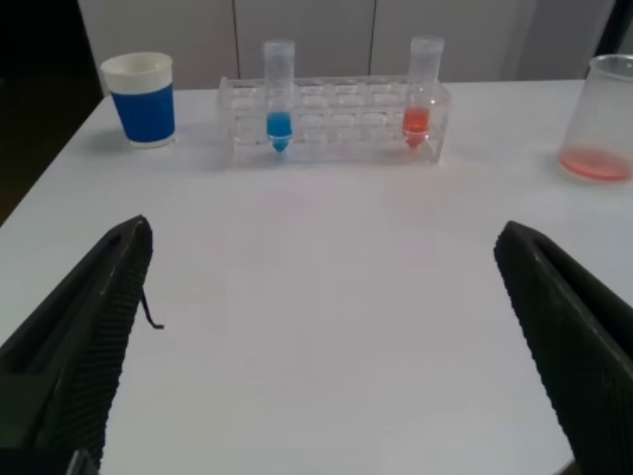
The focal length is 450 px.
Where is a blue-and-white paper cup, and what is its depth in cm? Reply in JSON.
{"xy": [136, 71], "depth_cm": 52.0}
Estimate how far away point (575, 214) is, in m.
0.414
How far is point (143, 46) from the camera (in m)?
1.257
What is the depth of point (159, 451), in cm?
25.3
